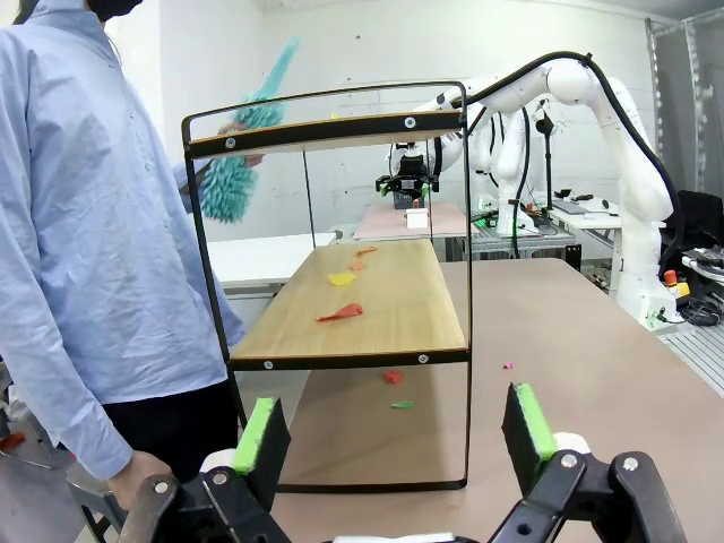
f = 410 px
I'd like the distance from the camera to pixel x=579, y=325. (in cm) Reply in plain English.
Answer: In this image, the depth of pixel x=579, y=325 is roughly 67 centimetres.
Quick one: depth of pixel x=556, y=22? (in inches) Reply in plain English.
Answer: The distance from the camera to pixel x=556, y=22 is 119 inches.
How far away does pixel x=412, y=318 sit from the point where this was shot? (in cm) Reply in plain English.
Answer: Seen from the camera, pixel x=412, y=318 lies at a depth of 38 centimetres.
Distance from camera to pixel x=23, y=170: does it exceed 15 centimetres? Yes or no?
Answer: yes
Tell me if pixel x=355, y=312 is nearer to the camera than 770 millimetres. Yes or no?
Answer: yes
